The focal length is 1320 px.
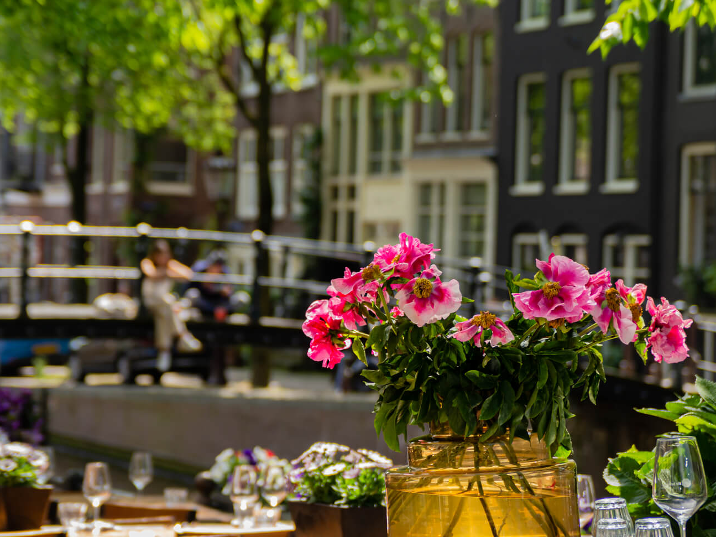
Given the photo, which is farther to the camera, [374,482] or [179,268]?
[179,268]

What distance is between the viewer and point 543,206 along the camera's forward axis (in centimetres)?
2170

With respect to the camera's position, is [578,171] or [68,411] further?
[578,171]

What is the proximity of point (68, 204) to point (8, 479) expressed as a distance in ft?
99.9

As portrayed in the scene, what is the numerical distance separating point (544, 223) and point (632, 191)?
195 cm

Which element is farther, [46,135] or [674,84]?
[46,135]

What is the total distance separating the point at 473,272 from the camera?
14432mm

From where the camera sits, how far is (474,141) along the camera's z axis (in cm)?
2367

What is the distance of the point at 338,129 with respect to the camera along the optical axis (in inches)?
1084

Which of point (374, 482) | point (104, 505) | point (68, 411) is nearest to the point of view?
point (374, 482)

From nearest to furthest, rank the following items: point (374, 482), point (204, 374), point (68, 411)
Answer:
point (374, 482), point (68, 411), point (204, 374)

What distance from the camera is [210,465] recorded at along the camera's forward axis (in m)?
13.6

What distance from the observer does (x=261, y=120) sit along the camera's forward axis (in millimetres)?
16368

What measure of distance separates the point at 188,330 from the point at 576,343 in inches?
478

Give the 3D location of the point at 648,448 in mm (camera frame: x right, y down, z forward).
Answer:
(2206, 1363, 9992)

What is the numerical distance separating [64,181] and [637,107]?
18927mm

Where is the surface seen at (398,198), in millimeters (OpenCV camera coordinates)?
(801, -1364, 25763)

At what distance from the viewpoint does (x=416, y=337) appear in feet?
8.32

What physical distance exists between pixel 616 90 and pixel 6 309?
34.2 feet

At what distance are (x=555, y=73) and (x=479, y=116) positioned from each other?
257 centimetres

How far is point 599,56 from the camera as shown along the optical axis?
20.4 metres

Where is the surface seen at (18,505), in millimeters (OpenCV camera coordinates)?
(-1323, 924, 5130)

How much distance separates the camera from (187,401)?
1389 cm
